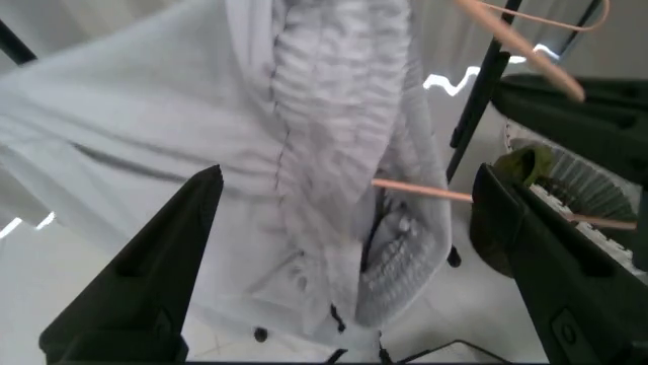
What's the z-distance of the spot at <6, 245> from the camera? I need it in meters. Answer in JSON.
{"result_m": 1.33}
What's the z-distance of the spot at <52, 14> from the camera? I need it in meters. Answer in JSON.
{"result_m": 0.86}
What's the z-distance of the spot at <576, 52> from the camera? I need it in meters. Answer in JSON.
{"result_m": 1.42}
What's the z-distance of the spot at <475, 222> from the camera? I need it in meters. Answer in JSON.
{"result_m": 1.15}
